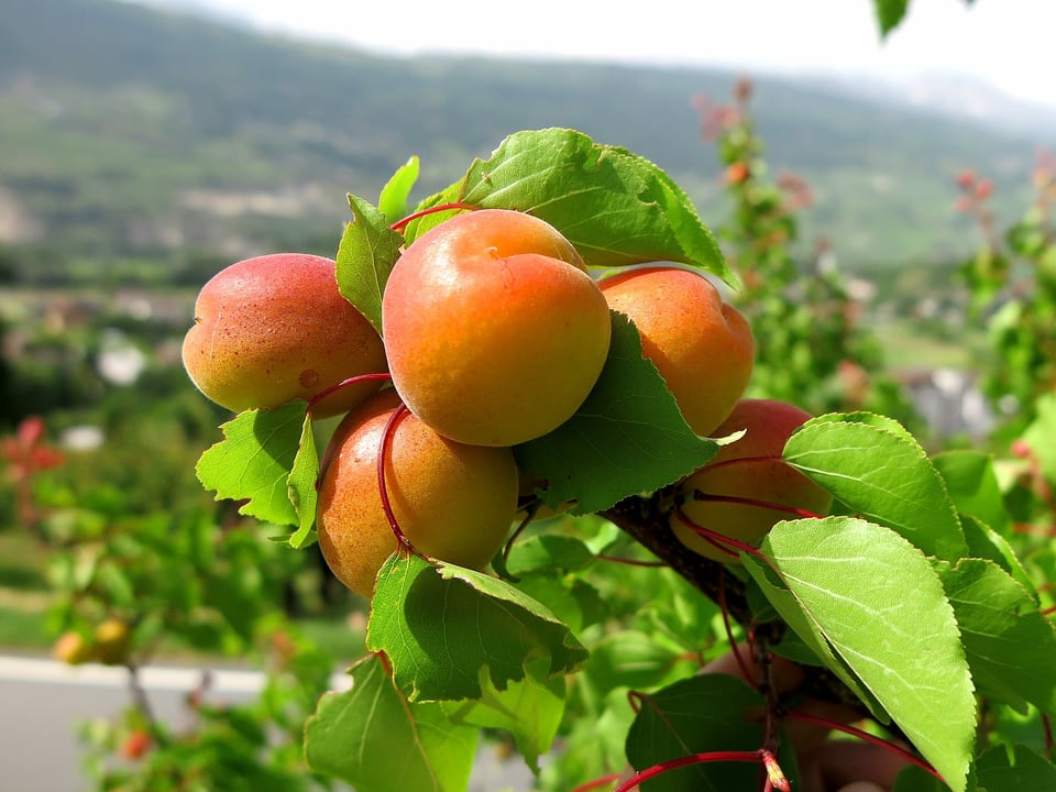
Is the apricot located at (494, 328) small enough across to fit a 35mm opening?
Answer: nope
which one closer to camera, the green leaf located at (589, 201) or the apricot located at (494, 328)?
Answer: the apricot
Length of the straight line joining the apricot located at (494, 328) and the green leaf located at (589, 201)? In millimetres, please.
Answer: roughly 54mm
Estimate how far from the lens the apricot cluster is. In millimetres, please.
Answer: roughly 252mm
